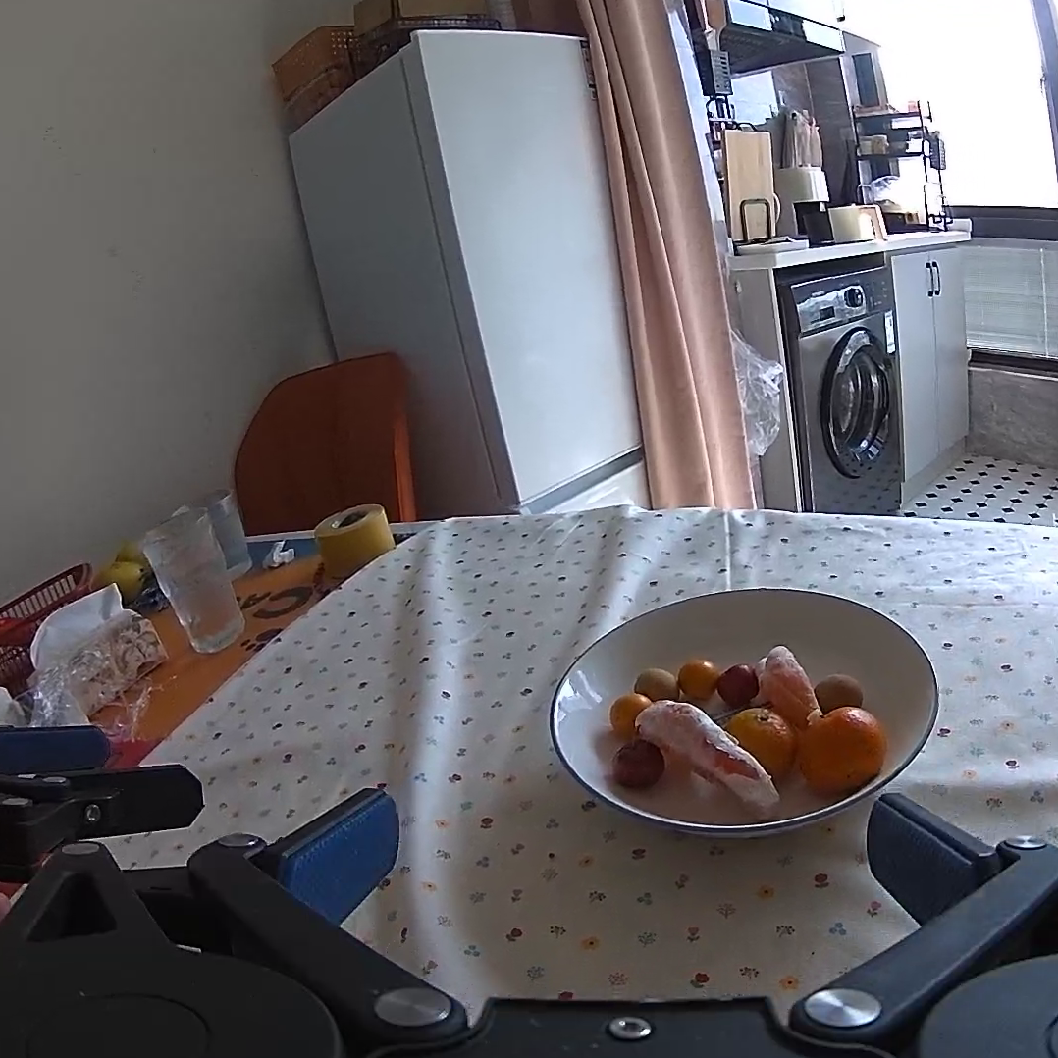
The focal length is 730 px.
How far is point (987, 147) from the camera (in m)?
2.16
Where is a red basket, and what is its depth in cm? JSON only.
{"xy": [5, 661], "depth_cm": 62.0}
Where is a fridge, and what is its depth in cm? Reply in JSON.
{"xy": [451, 183], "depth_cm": 100.1}
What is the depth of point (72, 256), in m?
0.97
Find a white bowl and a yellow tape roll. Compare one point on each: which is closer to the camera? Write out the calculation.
White bowl: pixel (833, 634), depth ≈ 43.7 cm
Yellow tape roll: pixel (353, 537), depth ≈ 71.7 cm
Compare the depths: 43.7 < 71.7
Closer to the camera: white bowl
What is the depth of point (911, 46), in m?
2.10
